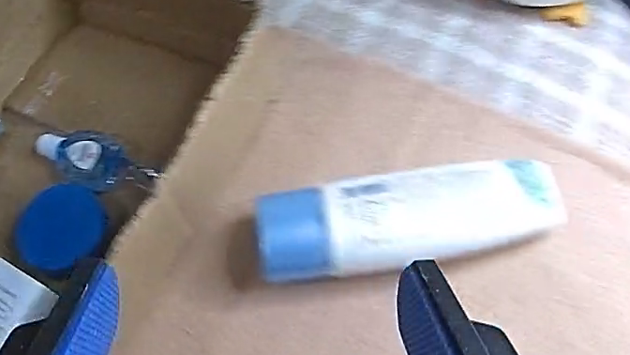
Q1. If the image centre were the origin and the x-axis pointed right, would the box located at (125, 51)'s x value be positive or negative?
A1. Negative

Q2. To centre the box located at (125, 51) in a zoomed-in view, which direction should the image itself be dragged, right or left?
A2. Right

